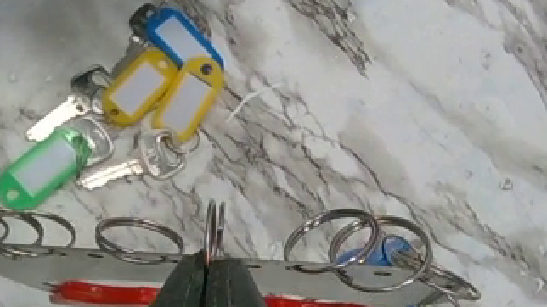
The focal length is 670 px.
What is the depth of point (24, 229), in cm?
31.1
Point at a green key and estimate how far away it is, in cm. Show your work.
Location: (58, 158)
Edges: (1, 201), (85, 138)
Apparent size = √((85 − 1)² + (201 − 138)²) = 105 px
Physical size ≈ 4.9 cm
Distance = focal length × physical size / apparent size = 670 × 4.9 / 105 = 31.3 cm
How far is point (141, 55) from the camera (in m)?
0.34
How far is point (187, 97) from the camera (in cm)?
34.0
